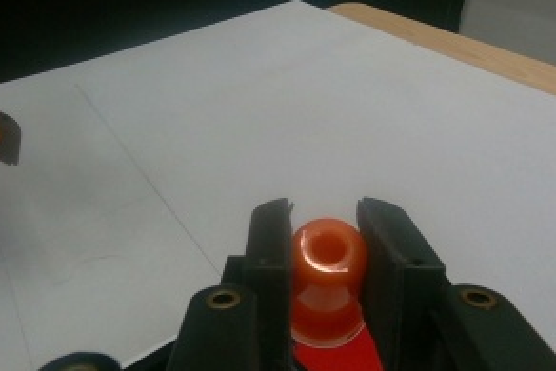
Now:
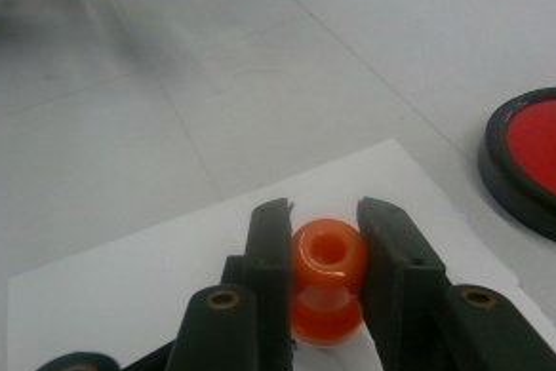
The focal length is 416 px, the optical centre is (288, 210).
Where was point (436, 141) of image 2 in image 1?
hidden
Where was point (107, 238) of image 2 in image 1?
out of view
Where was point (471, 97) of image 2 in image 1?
hidden
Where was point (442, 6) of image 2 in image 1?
[267, 174]
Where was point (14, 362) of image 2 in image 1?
out of view
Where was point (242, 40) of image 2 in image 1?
[90, 224]
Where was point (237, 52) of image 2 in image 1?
[83, 237]
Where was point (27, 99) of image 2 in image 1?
out of view
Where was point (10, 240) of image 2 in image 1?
out of view
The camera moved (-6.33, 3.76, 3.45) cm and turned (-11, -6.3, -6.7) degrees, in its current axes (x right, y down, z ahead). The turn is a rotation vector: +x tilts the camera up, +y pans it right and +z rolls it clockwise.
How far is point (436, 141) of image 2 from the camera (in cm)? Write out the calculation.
Match in image 1: hidden, so can't triangulate
Estimated depth ≈ 16.6 cm
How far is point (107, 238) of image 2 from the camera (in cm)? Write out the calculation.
Match in image 1: out of view, so can't triangulate
Estimated depth ≈ 14.8 cm
